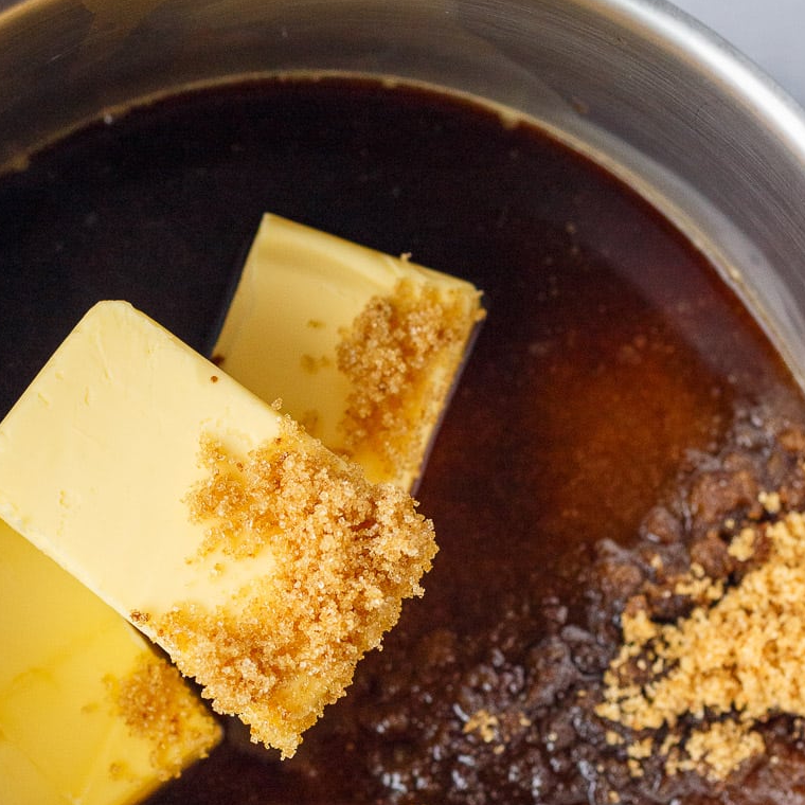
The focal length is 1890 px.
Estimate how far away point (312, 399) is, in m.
0.322
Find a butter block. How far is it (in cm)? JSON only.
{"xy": [203, 520], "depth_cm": 29.8}
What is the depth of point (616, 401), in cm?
33.8
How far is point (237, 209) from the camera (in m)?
0.334
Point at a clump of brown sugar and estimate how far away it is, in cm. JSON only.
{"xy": [302, 585], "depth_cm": 29.2}
